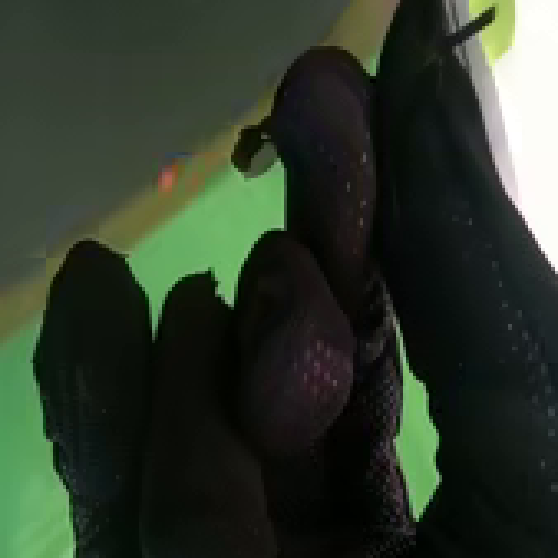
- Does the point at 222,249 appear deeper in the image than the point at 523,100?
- no
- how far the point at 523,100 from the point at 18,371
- 2942 mm
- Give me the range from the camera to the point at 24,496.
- 1081 mm
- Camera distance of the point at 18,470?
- 1076 mm
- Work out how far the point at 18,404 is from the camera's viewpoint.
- 1076 mm
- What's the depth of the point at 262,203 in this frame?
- 1234 mm
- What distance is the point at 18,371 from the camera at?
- 1077 mm
